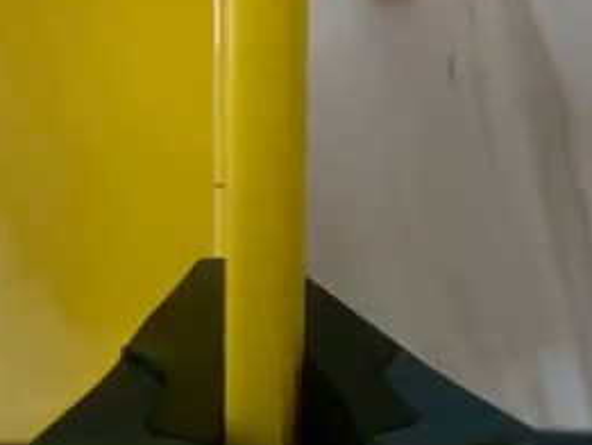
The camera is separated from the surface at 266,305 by 6.7cm.
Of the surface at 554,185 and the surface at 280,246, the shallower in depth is the surface at 280,246.
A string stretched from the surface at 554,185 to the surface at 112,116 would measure 11.2cm.
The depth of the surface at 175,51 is 17.4cm.
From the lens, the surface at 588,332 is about 19.4cm away.
